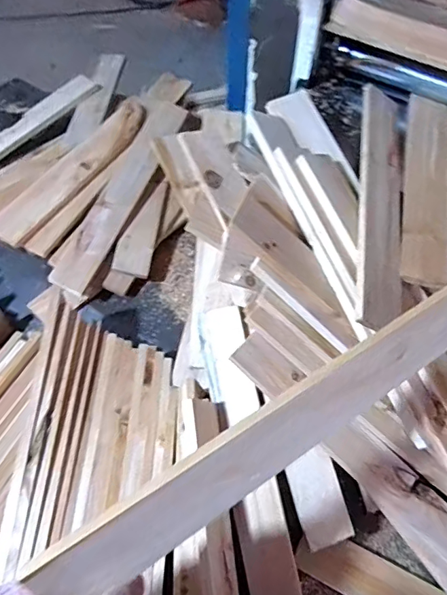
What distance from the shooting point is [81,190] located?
0.939 m

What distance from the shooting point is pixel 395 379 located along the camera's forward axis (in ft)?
1.559

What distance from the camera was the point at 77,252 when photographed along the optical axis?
2.933ft

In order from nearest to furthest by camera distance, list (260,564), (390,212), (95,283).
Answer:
(260,564) < (390,212) < (95,283)

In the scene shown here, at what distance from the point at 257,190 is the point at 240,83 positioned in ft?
1.379

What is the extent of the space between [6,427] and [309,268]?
0.520m

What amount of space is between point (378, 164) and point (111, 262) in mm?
510

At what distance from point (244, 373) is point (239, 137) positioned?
1.346 feet

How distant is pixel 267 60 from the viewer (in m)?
0.920

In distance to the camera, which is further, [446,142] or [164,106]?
[164,106]

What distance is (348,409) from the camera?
0.458m

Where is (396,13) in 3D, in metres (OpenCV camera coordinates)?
(0.272, -0.443, 0.738)

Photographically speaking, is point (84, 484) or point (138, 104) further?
point (138, 104)

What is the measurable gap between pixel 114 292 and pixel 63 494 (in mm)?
388

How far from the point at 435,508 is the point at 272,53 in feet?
2.771

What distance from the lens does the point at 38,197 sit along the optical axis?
915mm

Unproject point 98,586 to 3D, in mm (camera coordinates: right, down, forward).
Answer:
(-99, 229, 356)

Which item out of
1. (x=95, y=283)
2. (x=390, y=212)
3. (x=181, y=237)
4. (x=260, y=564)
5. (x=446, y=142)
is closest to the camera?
(x=260, y=564)

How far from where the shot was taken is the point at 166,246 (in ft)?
3.215

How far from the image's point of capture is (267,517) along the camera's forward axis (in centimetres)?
60.3

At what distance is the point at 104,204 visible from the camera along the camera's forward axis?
3.074 ft

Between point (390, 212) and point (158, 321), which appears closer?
point (390, 212)

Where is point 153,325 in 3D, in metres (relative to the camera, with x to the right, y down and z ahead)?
(-0.133, 0.056, 0.887)
